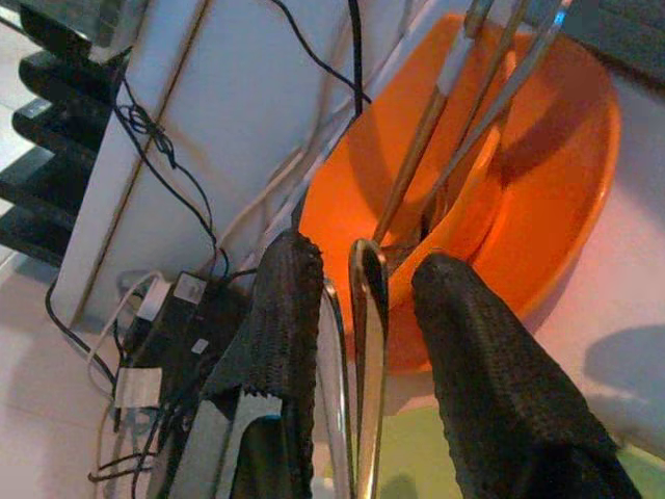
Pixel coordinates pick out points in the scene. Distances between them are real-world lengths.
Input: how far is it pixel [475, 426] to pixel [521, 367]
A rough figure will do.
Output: The distance is about 13 mm.
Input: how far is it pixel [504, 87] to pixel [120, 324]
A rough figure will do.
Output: The distance is about 557 mm.
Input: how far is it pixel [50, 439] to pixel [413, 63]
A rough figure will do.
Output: The distance is about 583 mm.
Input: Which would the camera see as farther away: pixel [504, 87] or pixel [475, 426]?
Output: It would be pixel [504, 87].
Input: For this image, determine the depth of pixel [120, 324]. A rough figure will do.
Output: Somewhere near 549 mm.
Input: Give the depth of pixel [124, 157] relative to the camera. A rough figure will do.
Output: Estimated at 422 mm.
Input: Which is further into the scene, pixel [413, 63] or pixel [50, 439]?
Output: It would be pixel [50, 439].
